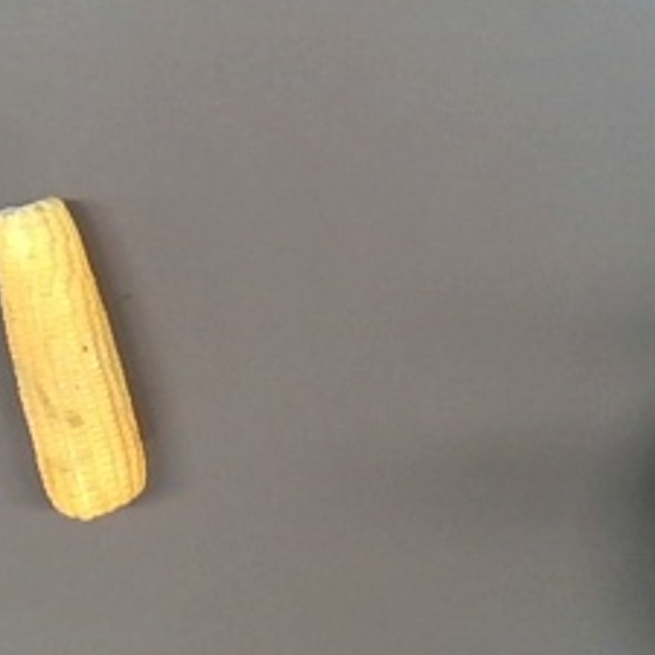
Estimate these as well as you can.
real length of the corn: 6 inches.
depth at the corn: 20 inches.
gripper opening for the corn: 2 inches.
